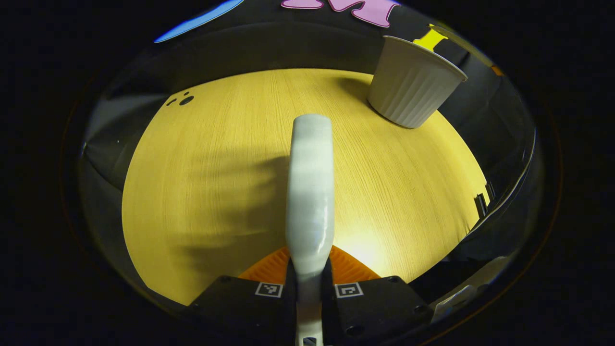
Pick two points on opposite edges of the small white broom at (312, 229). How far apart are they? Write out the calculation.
Physical span: about 3.2 cm
Edges: (286, 229), (334, 229)
Apparent span = 334 - 286 = 48 px
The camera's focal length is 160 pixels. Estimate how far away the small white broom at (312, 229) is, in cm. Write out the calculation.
Depth = focal length * physical span / apparent span = 160 * 3.2 / 48 = 10.7 cm
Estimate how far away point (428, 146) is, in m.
0.28
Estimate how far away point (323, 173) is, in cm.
11.1
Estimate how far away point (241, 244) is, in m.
0.17
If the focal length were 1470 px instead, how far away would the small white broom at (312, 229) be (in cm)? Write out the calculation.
Depth = focal length * physical span / apparent span = 1470 * 3.2 / 48 = 98.0 cm
